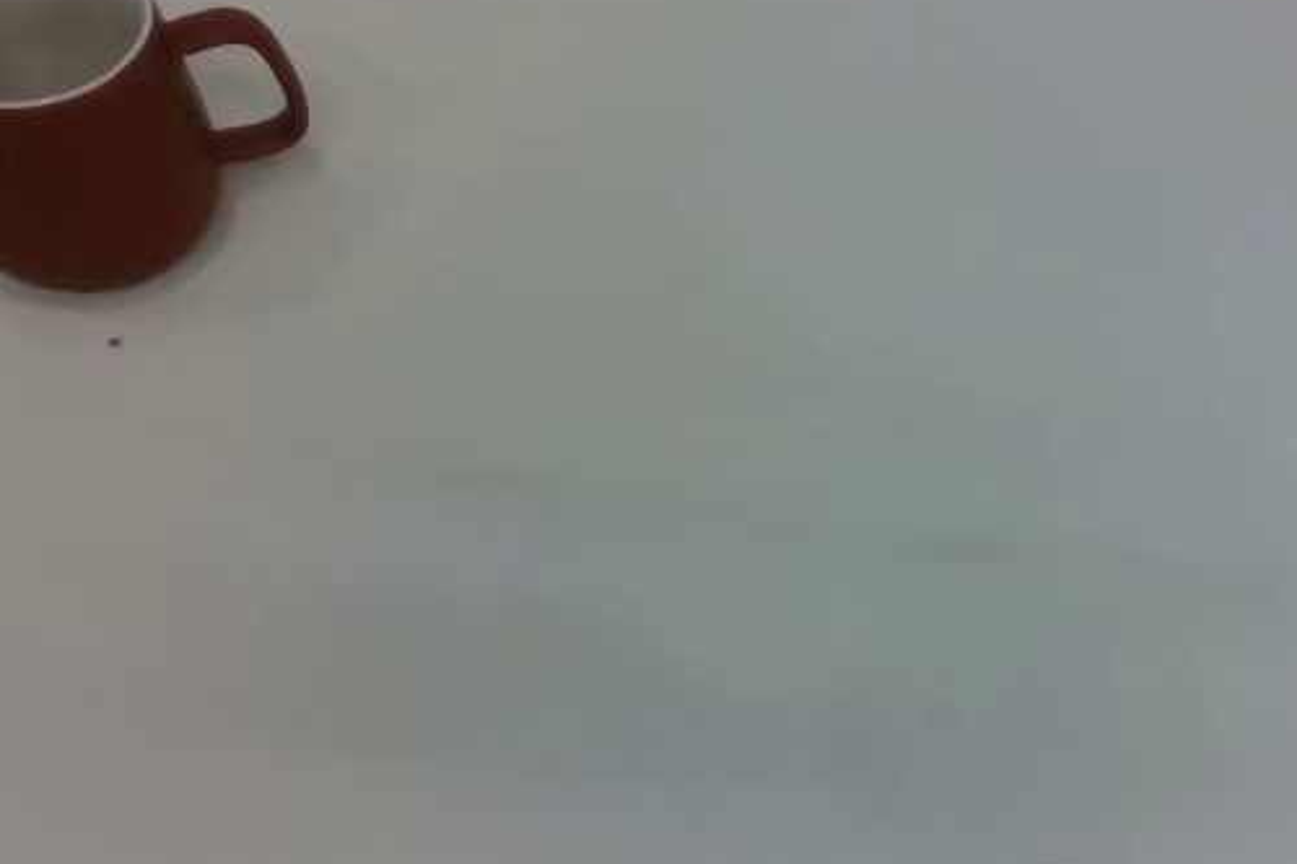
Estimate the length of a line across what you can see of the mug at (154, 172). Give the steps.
Physical size ~ 9.0 cm
Edge pixels: (154, 1), (154, 273)
Size in pixels = 273 - 1 = 272 px
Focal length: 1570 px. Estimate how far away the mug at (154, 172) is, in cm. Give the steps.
Depth = focal length * physical size / size in pixels = 1570 * 9.0 / 272 = 51.9 cm
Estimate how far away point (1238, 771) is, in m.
0.50
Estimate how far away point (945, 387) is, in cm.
56.3
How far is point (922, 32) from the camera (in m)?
0.65
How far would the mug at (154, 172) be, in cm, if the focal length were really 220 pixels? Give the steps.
Depth = focal length * physical size / size in pixels = 220 * 9.0 / 272 = 7.3 cm
